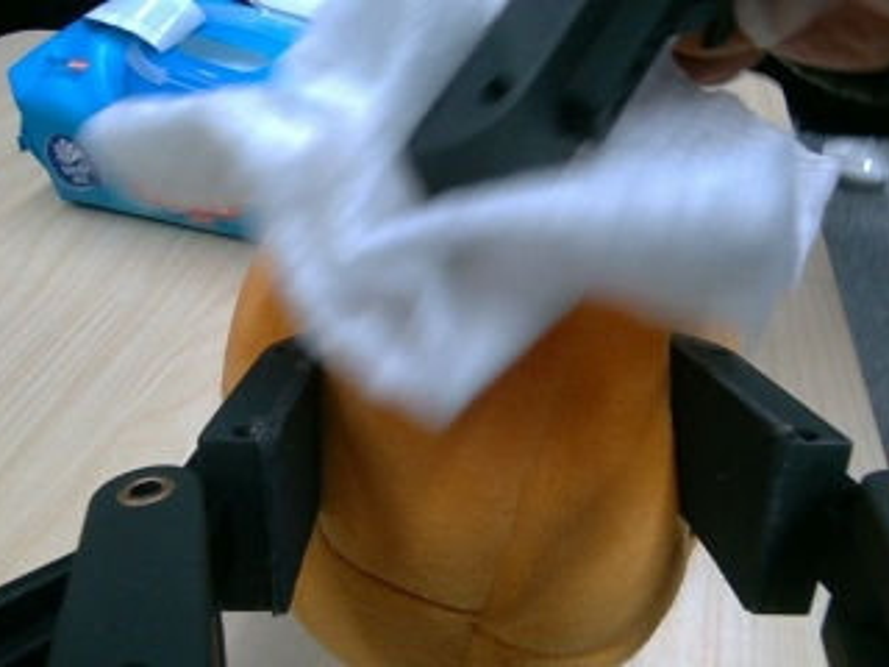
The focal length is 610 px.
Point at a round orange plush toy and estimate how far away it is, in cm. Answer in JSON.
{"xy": [498, 551], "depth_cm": 8.4}
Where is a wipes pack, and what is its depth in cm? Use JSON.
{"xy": [145, 48], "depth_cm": 27.4}
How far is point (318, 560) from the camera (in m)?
0.094
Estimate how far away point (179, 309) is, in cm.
25.7
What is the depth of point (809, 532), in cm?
7.1
